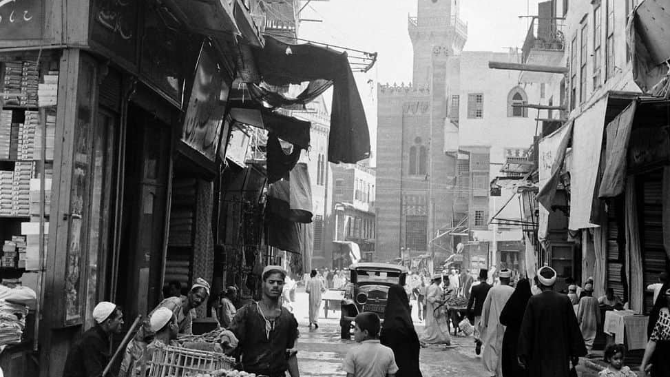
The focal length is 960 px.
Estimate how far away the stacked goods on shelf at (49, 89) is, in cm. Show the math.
Edge pixels: (49, 71), (47, 107)
Physical size ≈ 30.0 cm
Size in pixels = √((49 - 47)² + (107 - 71)²) = 36 px
Depth = focal length × physical size / size in pixels = 960 × 30.0 / 36 = 800.0 cm
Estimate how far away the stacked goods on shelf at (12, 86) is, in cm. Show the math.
Edge pixels: (11, 60), (11, 106)
Physical size ≈ 37.4 cm
Size in pixels = 106 - 60 = 46 px
Depth = focal length × physical size / size in pixels = 960 × 37.4 / 46 = 780.5 cm
